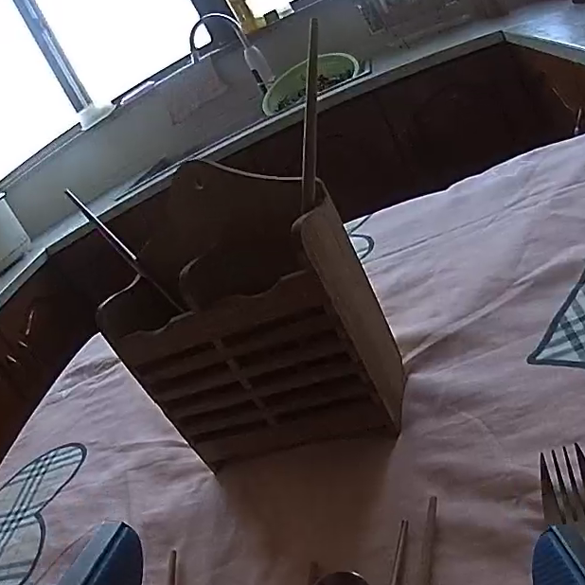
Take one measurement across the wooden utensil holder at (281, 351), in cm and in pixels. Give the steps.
Real span ≈ 18.8 cm
Opposite edges: (176, 174), (298, 445)
Span in the image = √((298 - 176)² + (445 - 174)²) = 297 px
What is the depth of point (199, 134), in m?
1.895
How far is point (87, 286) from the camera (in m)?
1.649
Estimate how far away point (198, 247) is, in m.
0.360
